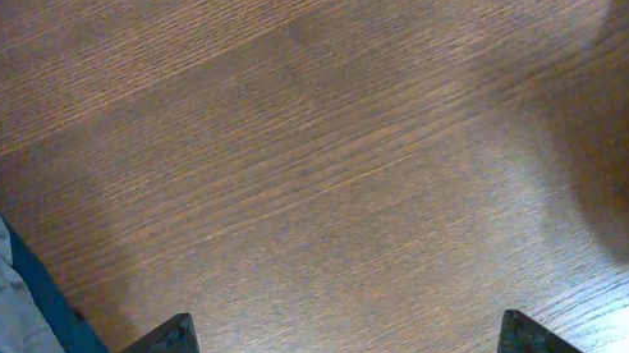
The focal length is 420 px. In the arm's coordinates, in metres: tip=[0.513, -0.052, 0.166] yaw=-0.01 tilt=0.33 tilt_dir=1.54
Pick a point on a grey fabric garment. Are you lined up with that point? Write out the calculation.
Grey fabric garment: at (1, 351)
Going straight down, the gripper lands at: (348, 206)
Gap right in the image ~ -0.173 m
Gap up in the image ~ -0.063 m
Image right, in the arm's axes = (cos(yaw), sin(yaw)) = (cos(-0.01), sin(-0.01)) = (1.000, -0.010)
Image up, in the arm's axes = (-sin(yaw), cos(yaw)) = (0.010, 1.000)
Move = gap right * image right + gap up * image up = -0.173 * (1.000, -0.010) + (-0.063) * (0.010, 1.000) = (-0.174, -0.061) m
New position = tip + move = (0.513, -0.052) + (-0.174, -0.061) = (0.339, -0.113) m
Length of the move = sqrt((-0.174)**2 + (-0.061)**2) = 0.184 m
Lined up (within 0.02 m)? 0.184 >= 0.02, so no
